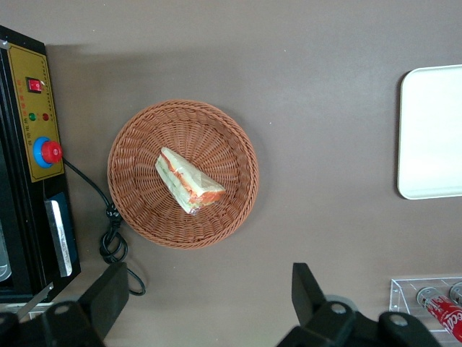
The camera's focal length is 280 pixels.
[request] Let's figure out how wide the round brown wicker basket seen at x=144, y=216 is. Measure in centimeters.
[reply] 28.8 cm
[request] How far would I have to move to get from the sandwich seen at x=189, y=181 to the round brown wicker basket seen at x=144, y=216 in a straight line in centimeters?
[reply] 16.0 cm
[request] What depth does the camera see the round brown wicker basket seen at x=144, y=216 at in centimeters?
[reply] 57.9 cm
